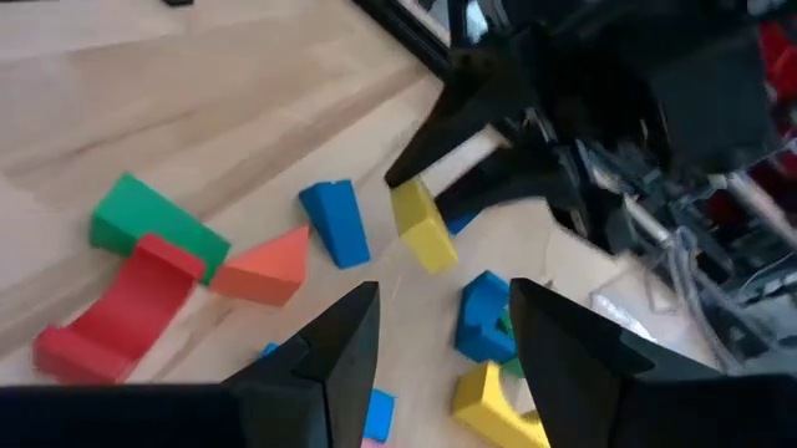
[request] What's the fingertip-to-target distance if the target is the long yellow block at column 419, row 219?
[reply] 2.3 inches
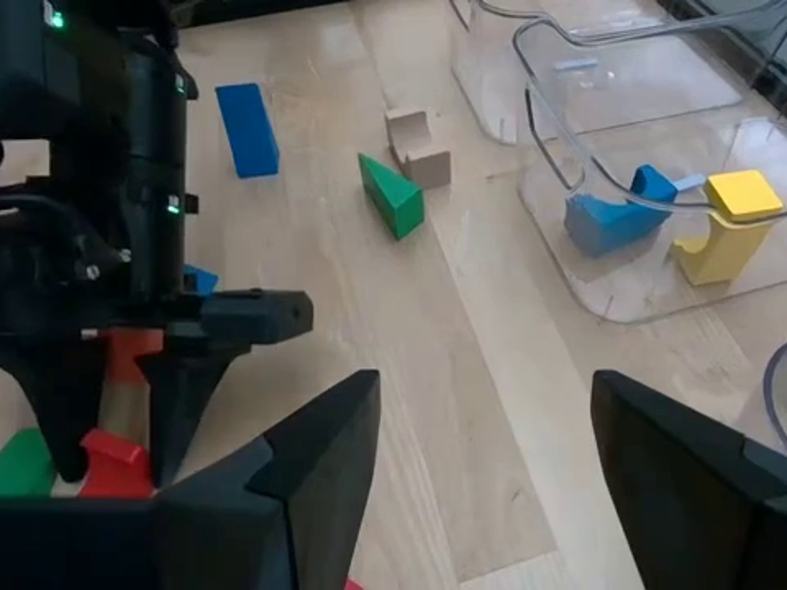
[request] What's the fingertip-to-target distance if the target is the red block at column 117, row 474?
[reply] 9.0 inches
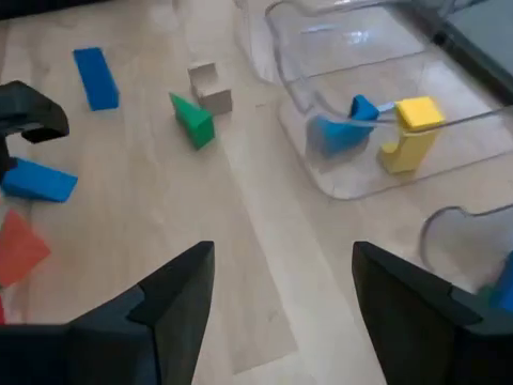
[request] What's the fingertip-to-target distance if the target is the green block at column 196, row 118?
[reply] 10.0 inches
